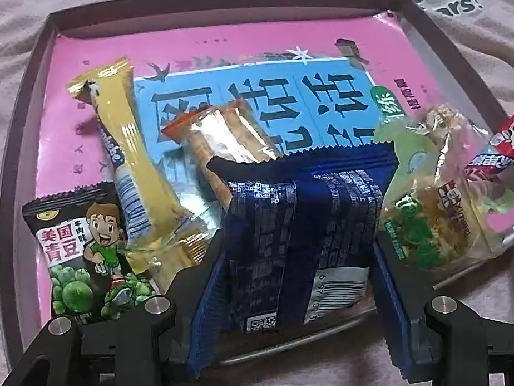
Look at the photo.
Query: If the camera pans right, does the green cracker packet at column 78, row 230 leave the frame later or earlier than whatever is at the centre right now?
a: earlier b: later
Result: a
Query: If you flipped this picture across its horizontal axis, on which side of the dark blue packet at column 304, row 215 would the green cracker packet at column 78, row 230 be: left or right?
a: left b: right
Result: a
